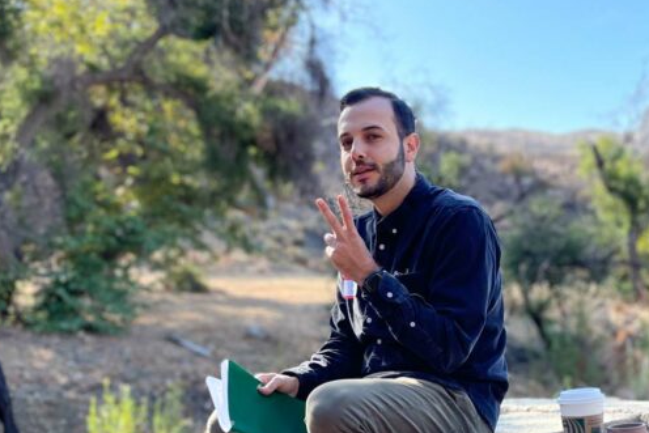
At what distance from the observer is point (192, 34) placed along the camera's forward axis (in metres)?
11.2

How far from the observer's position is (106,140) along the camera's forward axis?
13.2 meters

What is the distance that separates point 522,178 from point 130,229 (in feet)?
60.5

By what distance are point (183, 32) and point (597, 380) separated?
5.52 m

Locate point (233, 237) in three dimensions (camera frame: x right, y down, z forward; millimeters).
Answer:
(-1148, 267, 13760)

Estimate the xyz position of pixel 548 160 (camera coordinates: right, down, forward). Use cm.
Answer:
(748, -188, 3578)

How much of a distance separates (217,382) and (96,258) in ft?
30.6

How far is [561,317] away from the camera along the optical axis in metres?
12.0

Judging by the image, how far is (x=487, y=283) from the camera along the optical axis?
3.05m

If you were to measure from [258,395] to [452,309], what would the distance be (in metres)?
0.69

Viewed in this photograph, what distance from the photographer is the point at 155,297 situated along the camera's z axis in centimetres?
1501

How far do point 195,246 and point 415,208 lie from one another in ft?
33.9

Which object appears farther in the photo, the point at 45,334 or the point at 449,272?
the point at 45,334

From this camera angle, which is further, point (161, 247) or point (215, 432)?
point (161, 247)

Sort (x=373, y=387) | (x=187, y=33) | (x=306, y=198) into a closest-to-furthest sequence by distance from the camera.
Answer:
(x=373, y=387) < (x=187, y=33) < (x=306, y=198)

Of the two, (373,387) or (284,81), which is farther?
(284,81)

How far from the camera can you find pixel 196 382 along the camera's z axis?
11060 mm

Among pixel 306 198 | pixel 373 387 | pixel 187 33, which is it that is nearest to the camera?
pixel 373 387

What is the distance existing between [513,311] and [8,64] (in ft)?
19.4

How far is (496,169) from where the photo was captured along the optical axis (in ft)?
105

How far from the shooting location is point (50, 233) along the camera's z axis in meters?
12.0

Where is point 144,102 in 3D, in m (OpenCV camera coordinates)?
(-2.11, -1.33, 12.89)

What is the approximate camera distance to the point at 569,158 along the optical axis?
35405mm
